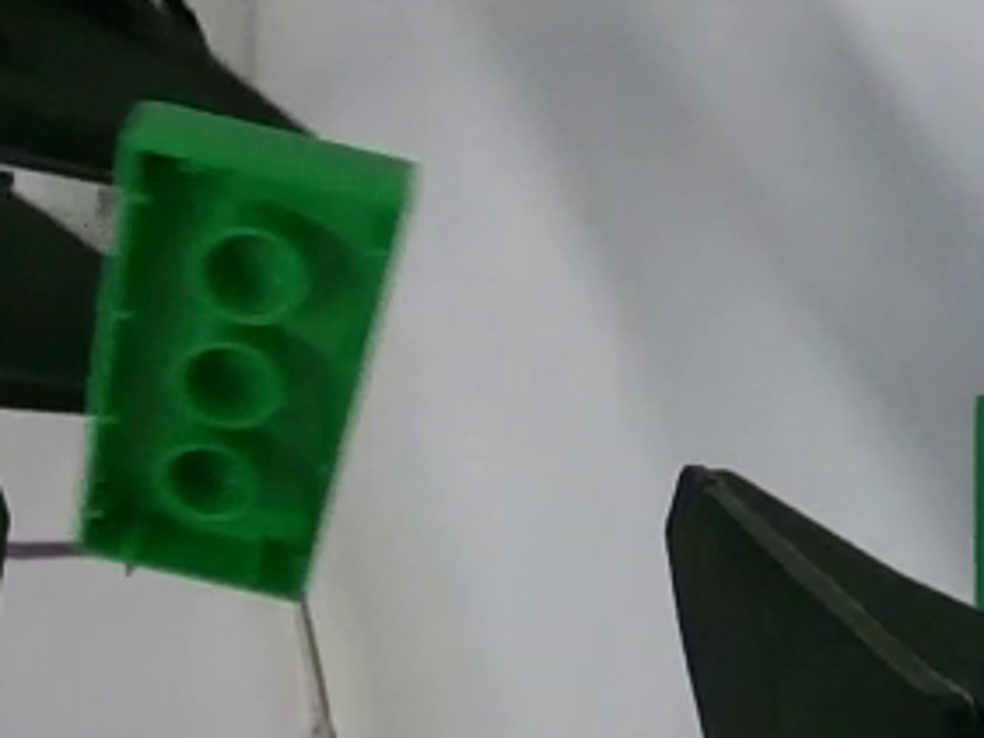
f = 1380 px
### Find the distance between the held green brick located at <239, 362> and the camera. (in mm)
Maybe 164 mm.

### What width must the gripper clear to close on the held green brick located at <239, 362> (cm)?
Somewhere near 3.1 cm.

